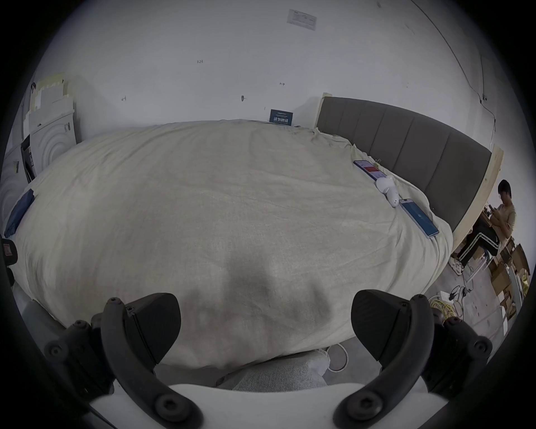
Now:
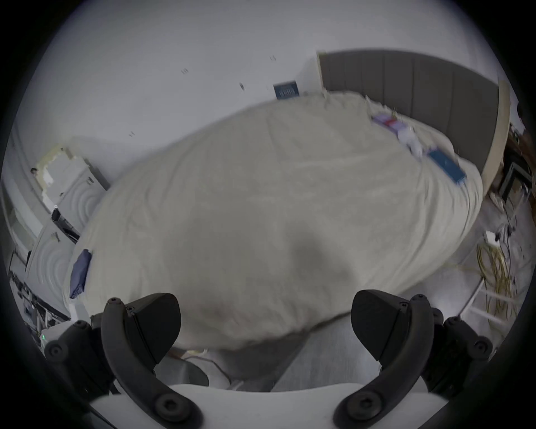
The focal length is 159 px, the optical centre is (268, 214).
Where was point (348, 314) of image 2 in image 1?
[292, 356]
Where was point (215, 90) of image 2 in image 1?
[217, 91]
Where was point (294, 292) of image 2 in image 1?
[222, 315]
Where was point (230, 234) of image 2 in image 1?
[165, 220]
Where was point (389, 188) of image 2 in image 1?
[360, 223]
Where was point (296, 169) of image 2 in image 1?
[264, 179]
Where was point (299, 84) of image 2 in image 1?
[295, 116]
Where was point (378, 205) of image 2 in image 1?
[347, 237]
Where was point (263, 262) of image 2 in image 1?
[191, 264]
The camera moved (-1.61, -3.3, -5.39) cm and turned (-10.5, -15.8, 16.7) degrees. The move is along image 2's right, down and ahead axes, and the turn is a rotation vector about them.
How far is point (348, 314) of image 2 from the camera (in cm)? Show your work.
Match in image 1: (292, 356)
Lens distortion: too large to triangulate
Estimated depth ≈ 17.7 cm
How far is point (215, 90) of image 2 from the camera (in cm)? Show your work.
Match in image 1: (217, 91)
Lens distortion: too large to triangulate
Estimated depth ≈ 86.1 cm
